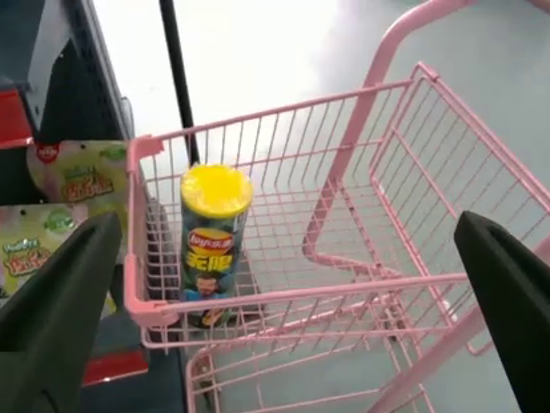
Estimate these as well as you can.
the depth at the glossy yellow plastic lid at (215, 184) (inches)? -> 16.2 inches.
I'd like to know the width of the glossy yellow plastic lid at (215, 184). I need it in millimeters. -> 66 millimeters.
